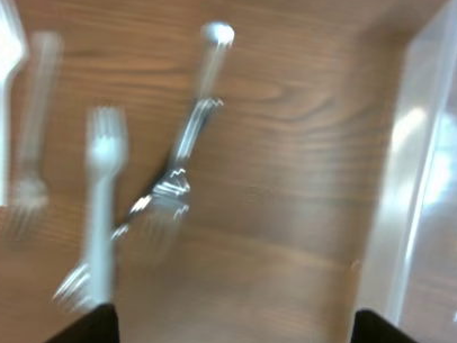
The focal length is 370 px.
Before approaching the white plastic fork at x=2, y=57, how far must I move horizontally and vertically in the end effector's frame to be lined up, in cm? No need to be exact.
Left by 19 cm / up by 4 cm.
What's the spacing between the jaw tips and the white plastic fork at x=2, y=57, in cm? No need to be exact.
31 cm.
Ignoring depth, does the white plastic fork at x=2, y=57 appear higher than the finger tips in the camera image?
Yes.
